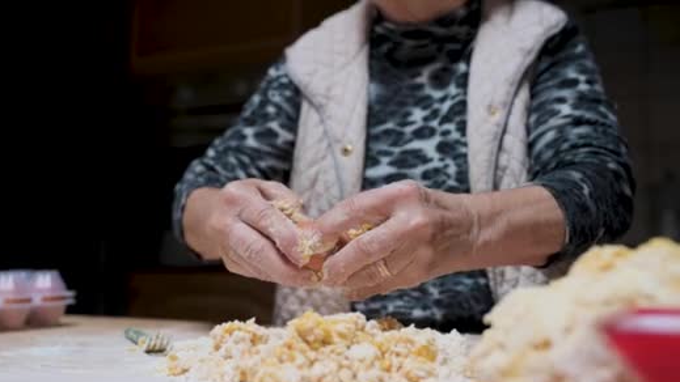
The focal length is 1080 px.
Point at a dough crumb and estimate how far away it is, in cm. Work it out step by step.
Location: (322, 356)
Opposite edges: (168, 356), (464, 356)
Apparent size = 464 - 168 = 296 px
Physical size ≈ 28.6 cm
Depth = focal length × physical size / apparent size = 1080 × 28.6 / 296 = 104.4 cm
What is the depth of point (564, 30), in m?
1.43
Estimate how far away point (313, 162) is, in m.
1.53
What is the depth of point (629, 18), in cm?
188.0
